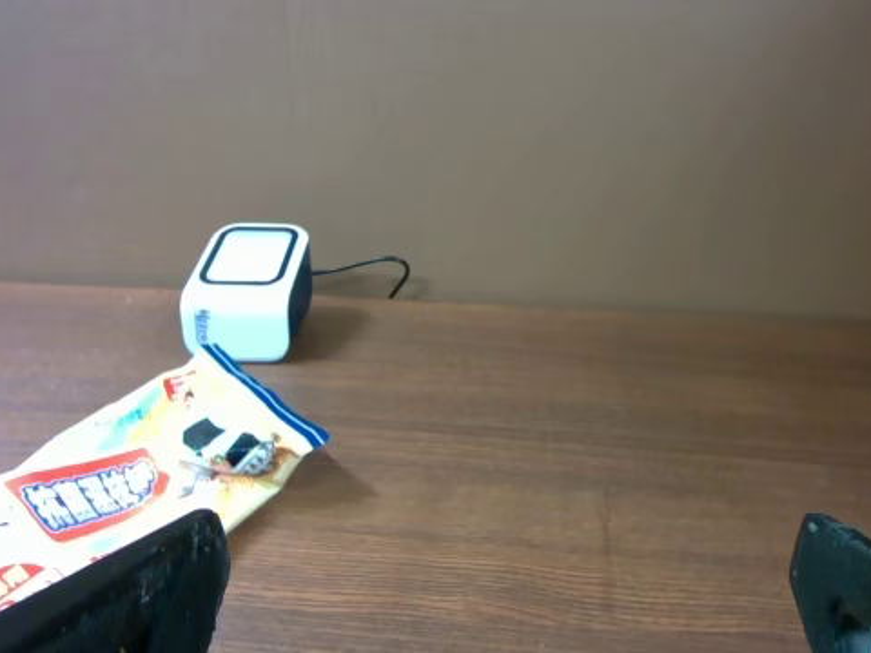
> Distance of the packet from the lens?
About 13.3 inches
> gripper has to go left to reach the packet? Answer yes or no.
Yes
